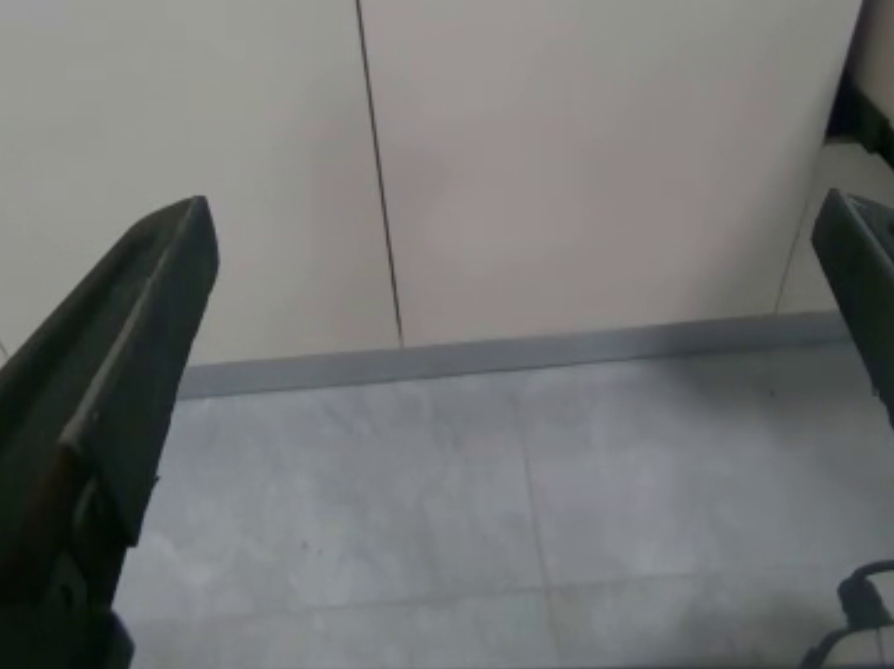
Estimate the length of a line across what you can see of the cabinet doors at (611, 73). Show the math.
Physical size ≈ 40.6 cm
Opposite edges: (370, 73), (838, 73)
Size in pixels = 838 − 370 = 468 px
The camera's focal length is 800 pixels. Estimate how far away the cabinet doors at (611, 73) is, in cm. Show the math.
Distance from the camera = focal length × physical size / size in pixels = 800 × 40.6 / 468 = 69.4 cm
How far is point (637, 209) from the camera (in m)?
0.779
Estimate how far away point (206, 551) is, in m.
0.801
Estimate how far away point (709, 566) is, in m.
0.779
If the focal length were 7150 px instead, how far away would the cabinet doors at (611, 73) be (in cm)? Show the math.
Distance from the camera = focal length × physical size / size in pixels = 7150 × 40.6 / 468 = 620.3 cm
